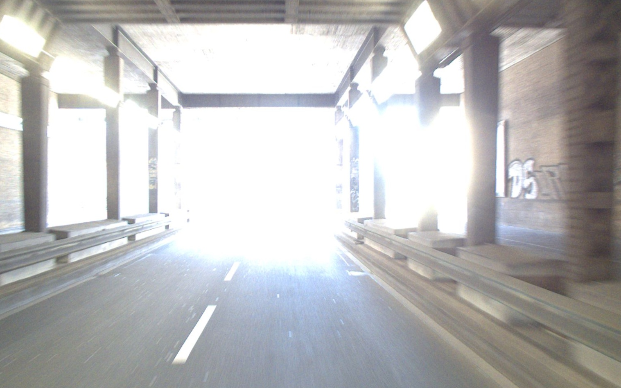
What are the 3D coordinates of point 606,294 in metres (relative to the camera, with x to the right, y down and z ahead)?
(2.26, 0.73, 5.11)

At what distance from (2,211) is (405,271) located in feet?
62.6

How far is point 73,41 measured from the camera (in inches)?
828

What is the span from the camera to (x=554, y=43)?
2195cm

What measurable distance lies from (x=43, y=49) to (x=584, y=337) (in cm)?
1097

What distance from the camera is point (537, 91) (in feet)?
76.6

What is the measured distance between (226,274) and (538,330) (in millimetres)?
7437

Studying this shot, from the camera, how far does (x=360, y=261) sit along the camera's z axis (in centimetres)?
1597

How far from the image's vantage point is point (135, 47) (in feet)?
70.4

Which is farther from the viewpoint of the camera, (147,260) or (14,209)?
(14,209)

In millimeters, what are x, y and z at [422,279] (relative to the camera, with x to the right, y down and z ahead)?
(1820, 1321, 10807)

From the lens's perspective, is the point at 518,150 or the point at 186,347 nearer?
the point at 186,347

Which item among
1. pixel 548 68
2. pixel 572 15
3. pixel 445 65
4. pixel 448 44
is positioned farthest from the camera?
pixel 548 68

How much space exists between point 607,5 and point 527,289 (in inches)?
105

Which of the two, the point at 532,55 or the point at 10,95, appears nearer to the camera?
the point at 532,55

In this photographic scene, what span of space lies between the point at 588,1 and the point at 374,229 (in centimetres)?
1080

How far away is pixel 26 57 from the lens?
1192 cm

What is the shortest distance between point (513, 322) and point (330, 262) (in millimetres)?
8863

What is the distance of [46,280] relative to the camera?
434 inches

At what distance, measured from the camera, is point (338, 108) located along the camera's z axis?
32041 mm

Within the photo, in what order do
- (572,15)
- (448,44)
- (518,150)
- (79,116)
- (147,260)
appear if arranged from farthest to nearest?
(79,116)
(518,150)
(147,260)
(448,44)
(572,15)

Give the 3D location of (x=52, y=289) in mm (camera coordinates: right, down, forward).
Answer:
(-4331, 1522, 10969)

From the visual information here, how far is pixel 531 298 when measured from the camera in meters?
6.56
